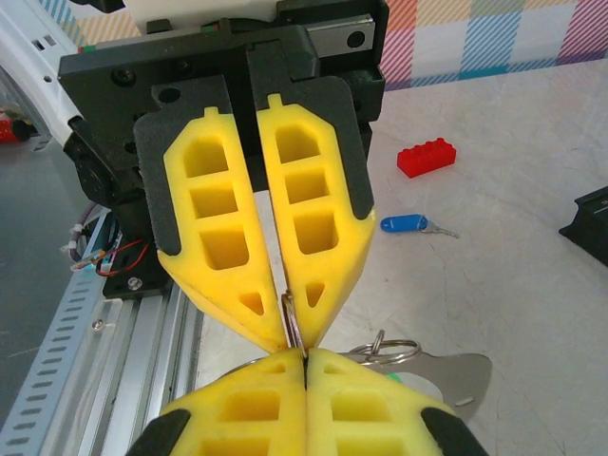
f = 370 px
lateral correction for the red block at 427,158:
right
the red block at 427,158 axial distance ahead of gripper (mm):
372
